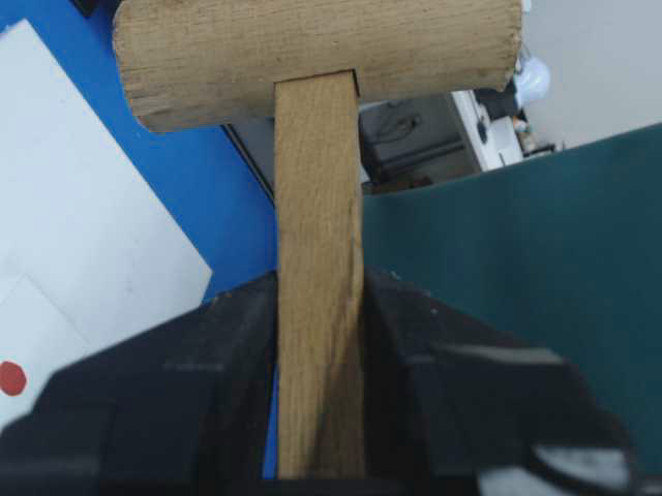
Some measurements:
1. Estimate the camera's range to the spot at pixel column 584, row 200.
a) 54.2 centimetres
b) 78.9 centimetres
a
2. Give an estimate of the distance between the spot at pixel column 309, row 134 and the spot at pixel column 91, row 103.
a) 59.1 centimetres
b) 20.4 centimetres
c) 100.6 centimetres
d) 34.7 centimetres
d
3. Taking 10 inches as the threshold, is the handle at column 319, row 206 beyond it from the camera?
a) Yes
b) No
b
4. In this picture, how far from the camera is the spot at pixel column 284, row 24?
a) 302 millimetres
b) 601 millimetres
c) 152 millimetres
c
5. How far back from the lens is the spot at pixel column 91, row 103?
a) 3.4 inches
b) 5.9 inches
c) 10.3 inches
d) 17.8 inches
d
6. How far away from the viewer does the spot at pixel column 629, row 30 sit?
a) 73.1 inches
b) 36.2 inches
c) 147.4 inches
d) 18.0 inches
a
